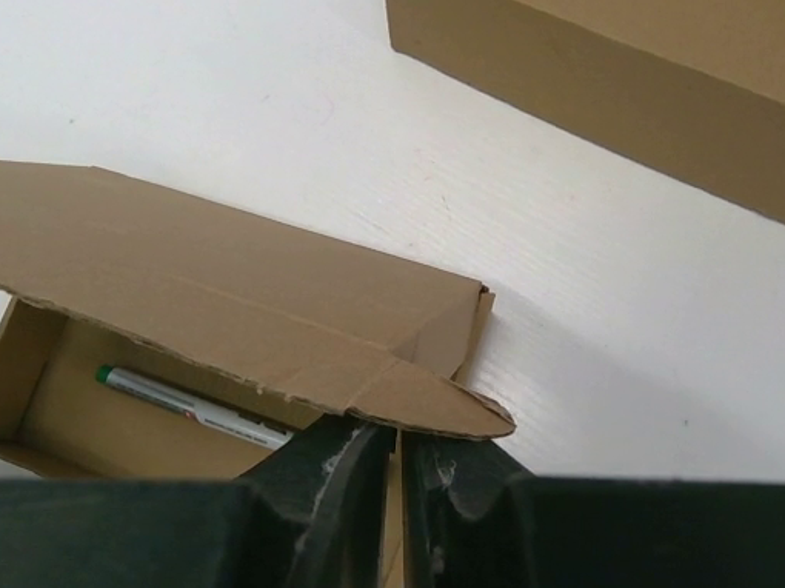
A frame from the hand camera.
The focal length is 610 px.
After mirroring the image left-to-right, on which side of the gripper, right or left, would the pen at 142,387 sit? right
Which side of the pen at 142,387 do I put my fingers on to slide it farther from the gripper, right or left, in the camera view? right
